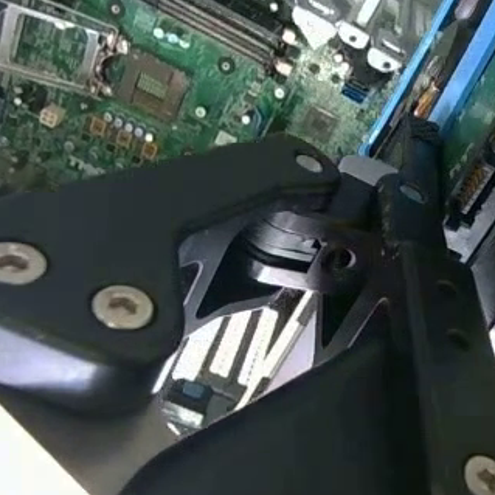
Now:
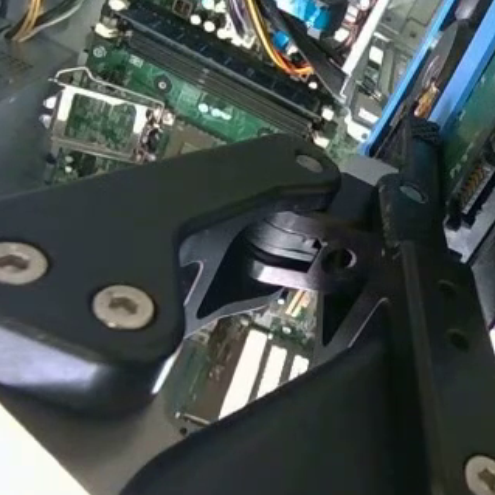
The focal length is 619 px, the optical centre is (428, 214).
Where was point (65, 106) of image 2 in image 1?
[10, 27]
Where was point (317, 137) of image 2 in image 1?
[279, 64]
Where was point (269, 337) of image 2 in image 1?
hidden
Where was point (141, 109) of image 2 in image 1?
[94, 35]
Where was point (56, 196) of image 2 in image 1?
on the gripper
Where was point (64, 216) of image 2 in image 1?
on the gripper
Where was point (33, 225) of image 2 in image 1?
on the gripper
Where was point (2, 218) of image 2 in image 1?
on the gripper
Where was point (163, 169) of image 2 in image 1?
on the gripper
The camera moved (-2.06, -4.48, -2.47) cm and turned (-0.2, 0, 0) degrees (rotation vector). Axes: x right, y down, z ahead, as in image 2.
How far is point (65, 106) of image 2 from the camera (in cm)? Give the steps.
Match in image 1: (10, 27)
Lens distortion: too large to triangulate
Depth ≈ 39.4 cm
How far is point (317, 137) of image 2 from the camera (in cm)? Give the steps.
Match in image 1: (279, 64)
Lens distortion: small
Without the rotation = (279, 64) rotated by (0.2, 0, 0) degrees = (279, 62)
Shift in y = 62 - 137 = -75 px
Pixels from centre = 62 - 214 = -152 px
Depth = (focal length × move down - pixels from centre × move ahead) / shift = (619 × (-4.48) - (-152) × (-2.47)) / (-75) = (-2773.12 - 375.44) / (-75) = -3148.56 / (-75) = 42.0 cm
